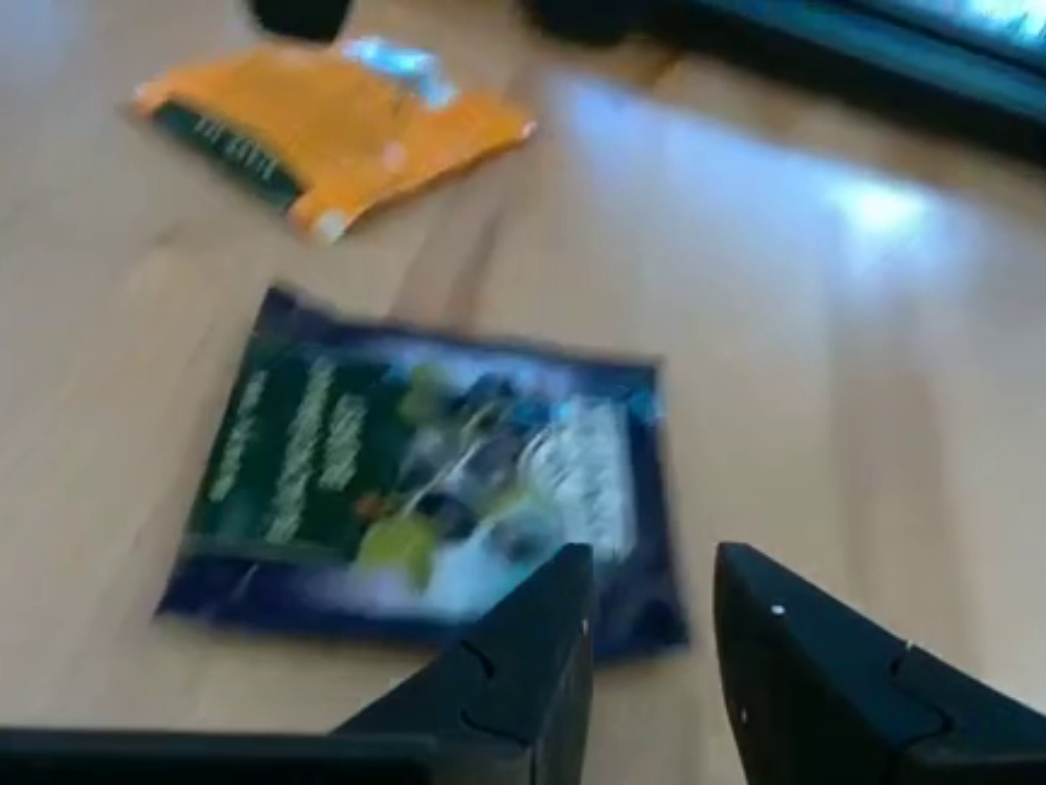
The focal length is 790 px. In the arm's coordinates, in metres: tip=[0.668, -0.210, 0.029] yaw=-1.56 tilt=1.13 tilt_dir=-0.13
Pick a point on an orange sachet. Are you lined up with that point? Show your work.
Orange sachet: at (335, 127)
Spot straight below the gripper: (597, 639)
Error right in the image ≈ -0.065 m
Error up in the image ≈ 0.123 m
Image right, in the arm's axes = (cos(yaw), sin(yaw)) = (cos(-1.56), sin(-1.56)) = (0.011, -1.000)
Image up, in the arm's axes = (-sin(yaw), cos(yaw)) = (1.000, 0.011)
Move = error right × image right + error up × image up = -0.065 × (0.011, -1.000) + 0.123 × (1.000, 0.011) = (0.122, 0.066) m
Target = tip + move = (0.668, -0.210) + (0.122, 0.066) = (0.790, -0.144) m
Length of the move = √(0.122² + 0.066²) = 0.139 m
Lined up (within 0.02 m)? 0.139 ≥ 0.02, so no
